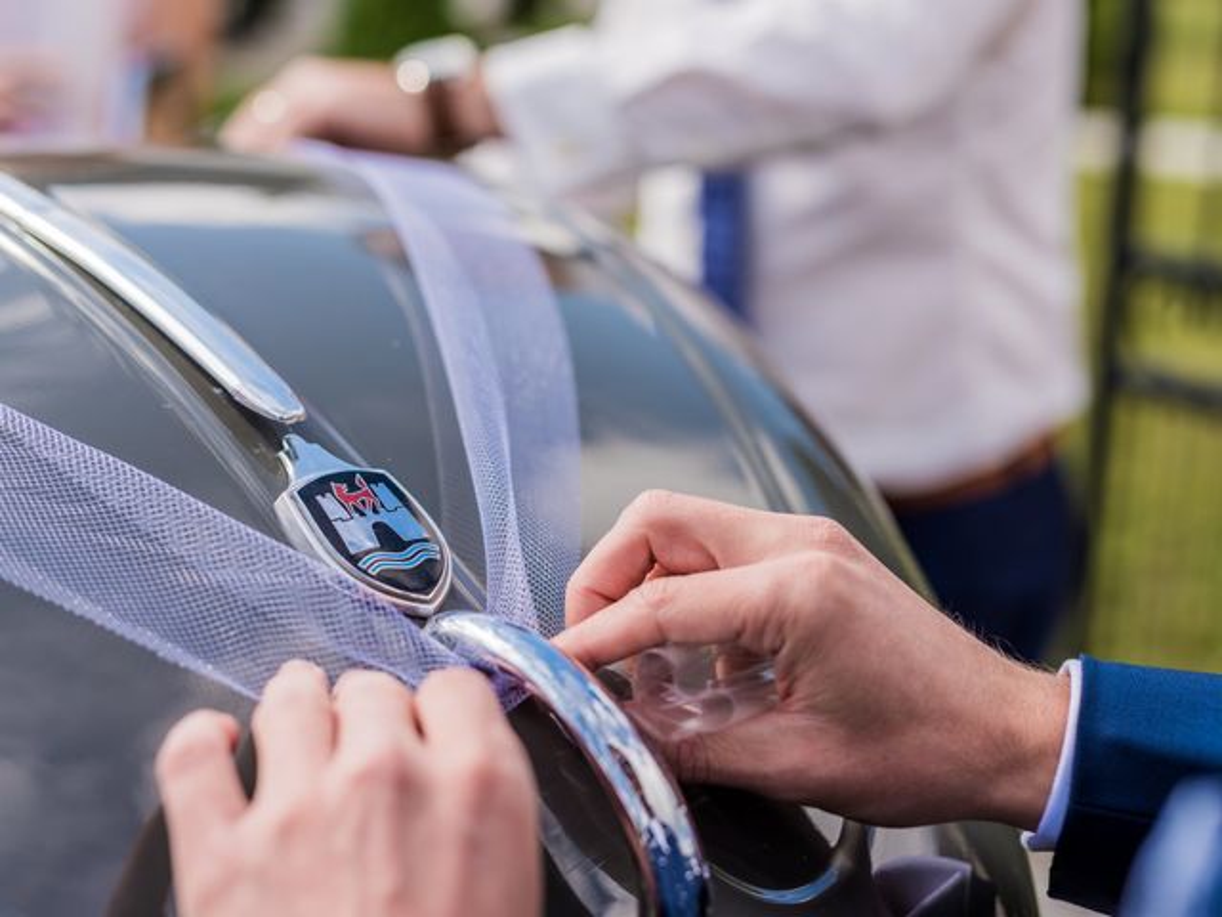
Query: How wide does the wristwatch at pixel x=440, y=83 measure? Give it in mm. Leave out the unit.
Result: 42
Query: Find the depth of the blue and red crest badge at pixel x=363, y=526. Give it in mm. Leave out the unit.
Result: 847
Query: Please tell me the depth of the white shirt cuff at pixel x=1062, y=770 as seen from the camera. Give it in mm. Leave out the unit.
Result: 901
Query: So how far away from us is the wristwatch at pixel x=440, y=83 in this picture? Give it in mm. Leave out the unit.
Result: 1514
